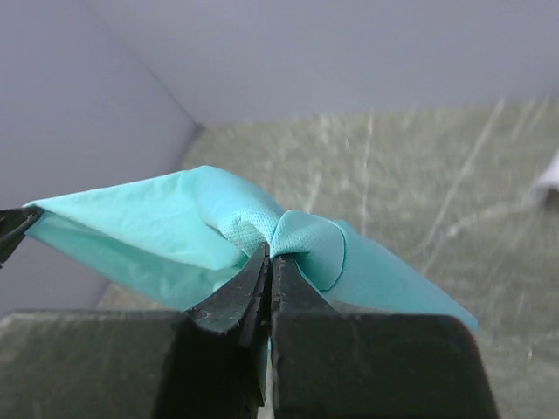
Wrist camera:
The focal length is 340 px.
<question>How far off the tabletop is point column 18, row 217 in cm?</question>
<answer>35.1 centimeters</answer>
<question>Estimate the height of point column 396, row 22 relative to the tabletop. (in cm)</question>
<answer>18.6 centimeters</answer>
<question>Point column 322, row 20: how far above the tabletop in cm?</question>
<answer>22.0 centimeters</answer>
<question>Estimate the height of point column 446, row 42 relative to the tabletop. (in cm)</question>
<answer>13.3 centimeters</answer>
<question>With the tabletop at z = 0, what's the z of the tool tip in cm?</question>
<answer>39.4 centimeters</answer>
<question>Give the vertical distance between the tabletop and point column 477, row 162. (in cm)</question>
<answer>0.0 centimeters</answer>
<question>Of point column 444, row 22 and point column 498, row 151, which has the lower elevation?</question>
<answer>point column 498, row 151</answer>
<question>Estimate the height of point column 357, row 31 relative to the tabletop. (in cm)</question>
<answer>18.5 centimeters</answer>
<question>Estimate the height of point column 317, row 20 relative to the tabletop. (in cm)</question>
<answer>22.2 centimeters</answer>
